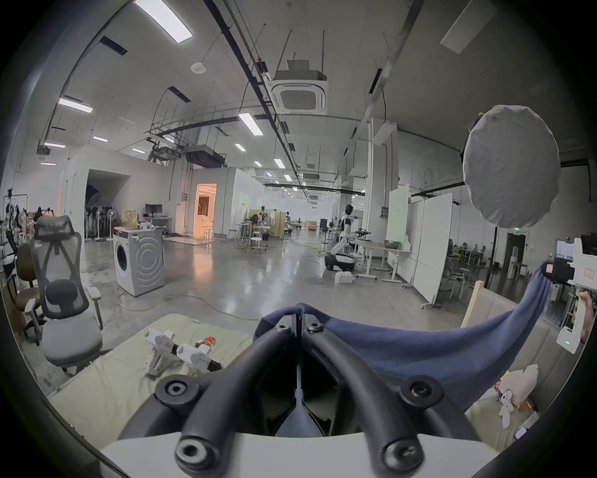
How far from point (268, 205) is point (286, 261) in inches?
150.84

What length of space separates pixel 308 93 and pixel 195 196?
6.205 metres

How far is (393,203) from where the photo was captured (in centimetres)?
394.8

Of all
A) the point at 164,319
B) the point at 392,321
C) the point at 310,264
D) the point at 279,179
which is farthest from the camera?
the point at 279,179

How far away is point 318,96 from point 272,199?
549.7 cm

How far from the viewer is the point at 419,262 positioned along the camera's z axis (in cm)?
284.3

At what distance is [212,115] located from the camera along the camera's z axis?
512.2 cm

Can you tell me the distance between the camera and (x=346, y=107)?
4653mm

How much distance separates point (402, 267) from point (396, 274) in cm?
30.4

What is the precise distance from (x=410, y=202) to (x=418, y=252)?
4.116ft

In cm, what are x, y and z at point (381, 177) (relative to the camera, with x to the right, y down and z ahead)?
(283.0, -212.2, 536.8)

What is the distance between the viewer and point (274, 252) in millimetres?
5517

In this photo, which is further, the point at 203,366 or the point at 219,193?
the point at 219,193

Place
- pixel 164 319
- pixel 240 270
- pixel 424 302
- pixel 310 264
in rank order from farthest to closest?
pixel 310 264 → pixel 240 270 → pixel 424 302 → pixel 164 319

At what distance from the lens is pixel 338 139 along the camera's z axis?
256.63 inches

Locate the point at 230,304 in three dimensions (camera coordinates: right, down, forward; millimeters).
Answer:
(-874, 843, 2066)

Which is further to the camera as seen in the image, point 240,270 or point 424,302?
point 240,270

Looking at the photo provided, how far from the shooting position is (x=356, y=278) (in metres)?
3.597

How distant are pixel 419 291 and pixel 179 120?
9719 millimetres

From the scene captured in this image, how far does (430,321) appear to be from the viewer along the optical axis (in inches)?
70.05

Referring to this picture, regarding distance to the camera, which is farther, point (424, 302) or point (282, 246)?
point (282, 246)

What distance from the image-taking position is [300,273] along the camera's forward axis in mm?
3695

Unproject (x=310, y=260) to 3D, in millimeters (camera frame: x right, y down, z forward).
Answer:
(323, 589, 4988)
